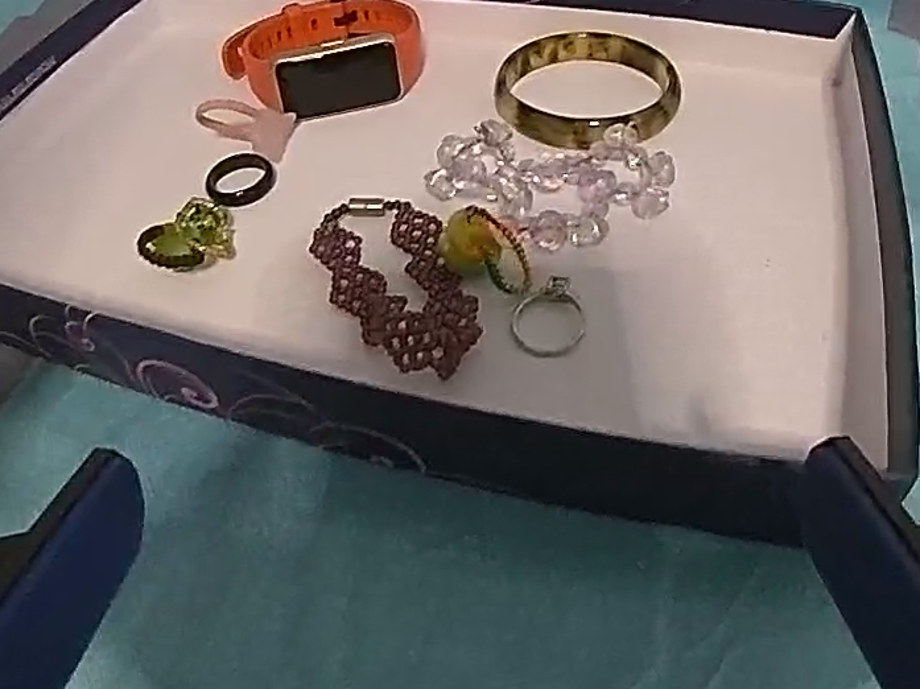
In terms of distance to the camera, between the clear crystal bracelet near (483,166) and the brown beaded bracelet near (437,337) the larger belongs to the clear crystal bracelet.
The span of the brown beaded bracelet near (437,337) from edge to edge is 2.8 cm.
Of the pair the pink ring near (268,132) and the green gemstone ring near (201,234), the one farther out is the pink ring.
